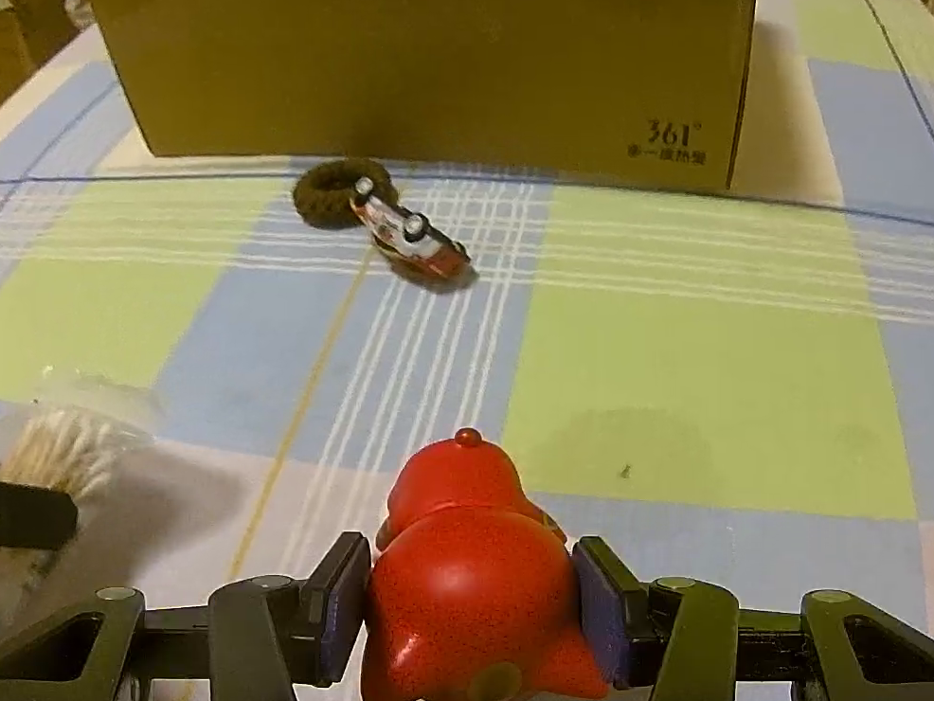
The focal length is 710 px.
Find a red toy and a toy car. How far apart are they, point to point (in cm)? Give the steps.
Red toy: pixel (475, 587), depth ≈ 11.5 cm
Toy car: pixel (406, 237), depth ≈ 27.4 cm
Offset across the image ≈ 9.4 cm
Depth offset = 27.4 - 11.5 = 15.9 cm
Total distance = √(offset across the image² + depth offset²) = √(9.4² + 15.9²) = 18.5 cm
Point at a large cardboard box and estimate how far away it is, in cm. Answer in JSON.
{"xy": [554, 6], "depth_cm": 25.9}
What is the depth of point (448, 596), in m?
0.114
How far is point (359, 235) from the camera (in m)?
0.318
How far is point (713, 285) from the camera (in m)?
0.277
